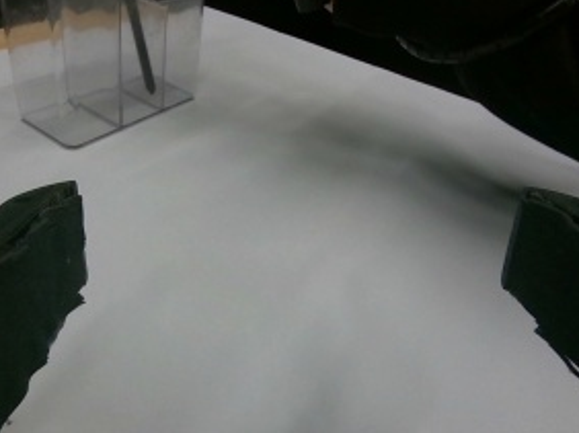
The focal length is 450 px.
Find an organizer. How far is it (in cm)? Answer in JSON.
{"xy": [103, 27], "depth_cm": 27.0}
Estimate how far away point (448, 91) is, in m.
0.501
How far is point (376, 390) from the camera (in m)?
0.189
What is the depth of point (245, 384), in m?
0.182
